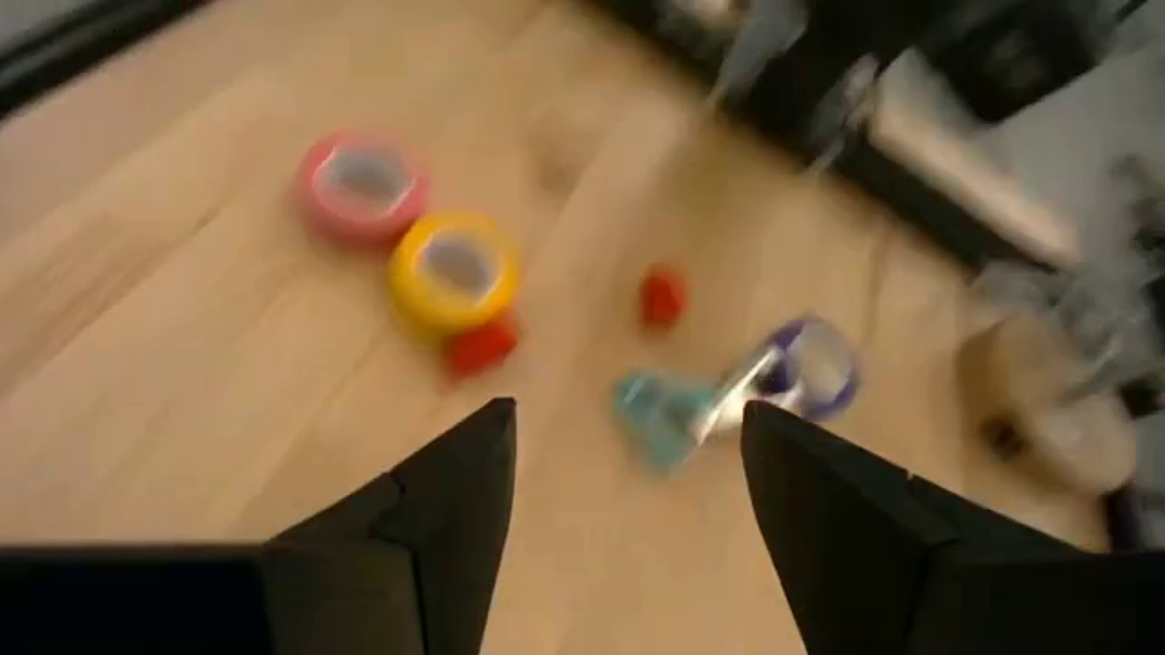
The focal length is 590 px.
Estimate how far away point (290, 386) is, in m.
0.257
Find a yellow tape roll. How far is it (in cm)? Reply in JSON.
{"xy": [450, 264], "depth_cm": 30.3}
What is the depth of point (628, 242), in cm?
38.1
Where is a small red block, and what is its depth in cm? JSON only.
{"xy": [479, 348], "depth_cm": 28.6}
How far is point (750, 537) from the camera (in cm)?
31.6
